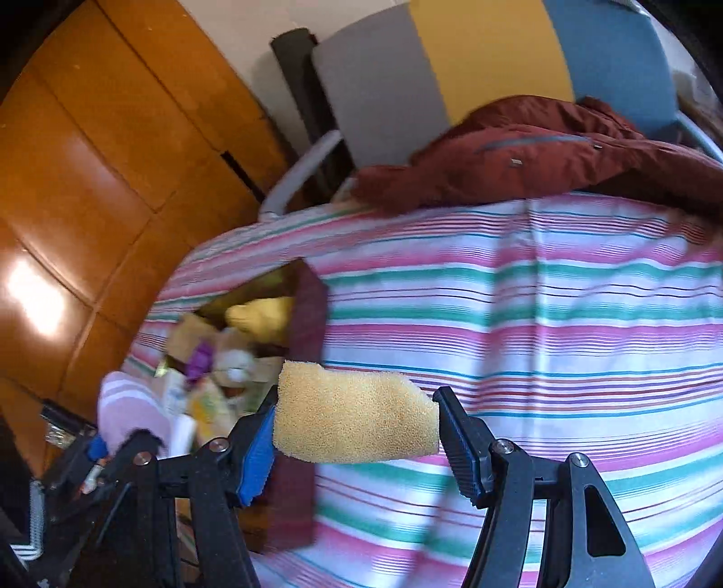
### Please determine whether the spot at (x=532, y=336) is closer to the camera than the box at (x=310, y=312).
Yes

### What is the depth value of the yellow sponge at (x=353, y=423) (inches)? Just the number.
4

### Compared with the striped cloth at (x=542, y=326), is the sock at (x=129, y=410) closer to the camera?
Yes

